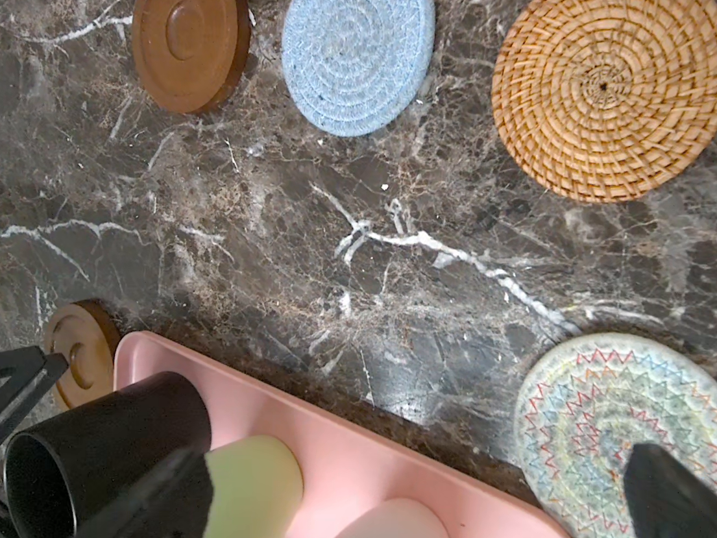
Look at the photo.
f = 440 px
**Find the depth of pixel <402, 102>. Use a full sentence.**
Along the camera's viewing axis, pixel <402, 102> is 0.243 m out.

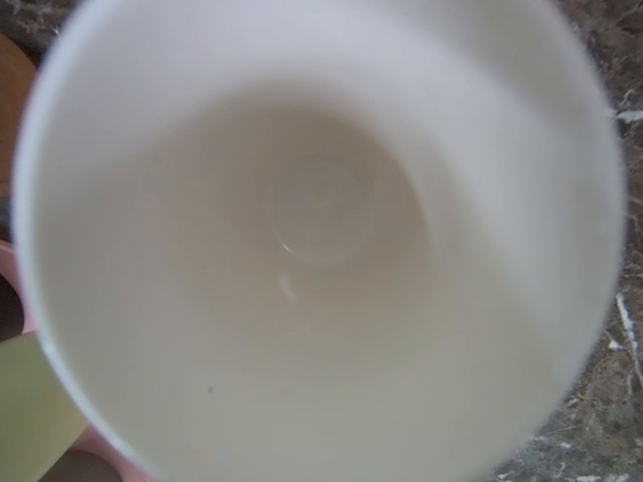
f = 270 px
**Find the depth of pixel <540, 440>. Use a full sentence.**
Along the camera's viewing axis, pixel <540, 440> is 0.241 m out.

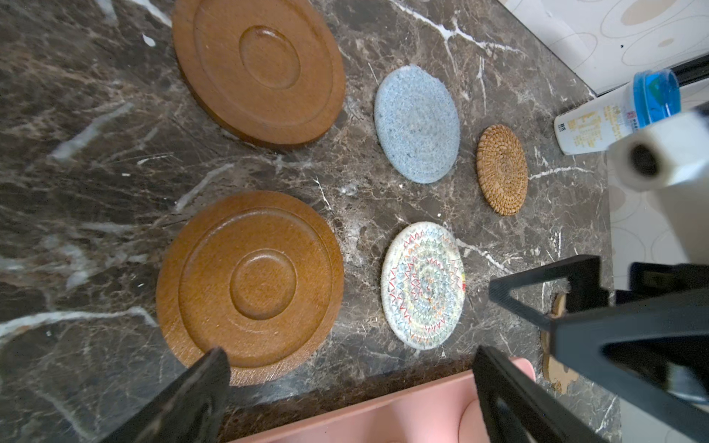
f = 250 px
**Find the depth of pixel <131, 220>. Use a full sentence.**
Along the camera's viewing axis, pixel <131, 220> is 0.132 m out.

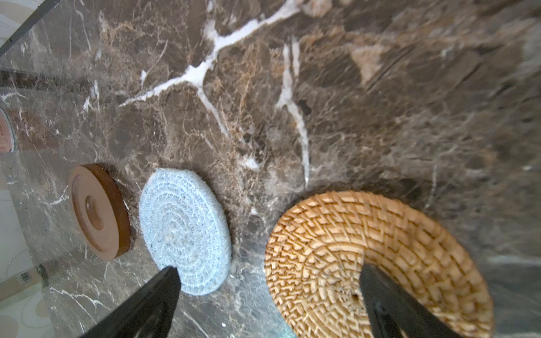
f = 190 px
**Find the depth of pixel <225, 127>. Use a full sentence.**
Along the camera's viewing axis, pixel <225, 127> is 0.126 m out.

